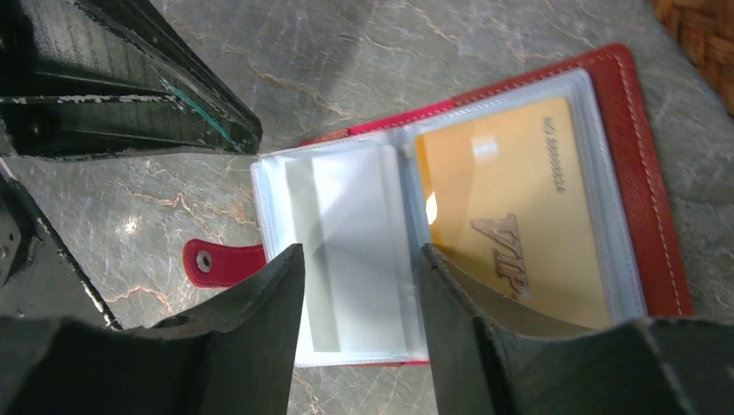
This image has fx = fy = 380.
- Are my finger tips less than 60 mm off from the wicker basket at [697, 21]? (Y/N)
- N
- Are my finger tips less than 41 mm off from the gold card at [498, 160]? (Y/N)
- N
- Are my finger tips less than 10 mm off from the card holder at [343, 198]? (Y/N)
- N
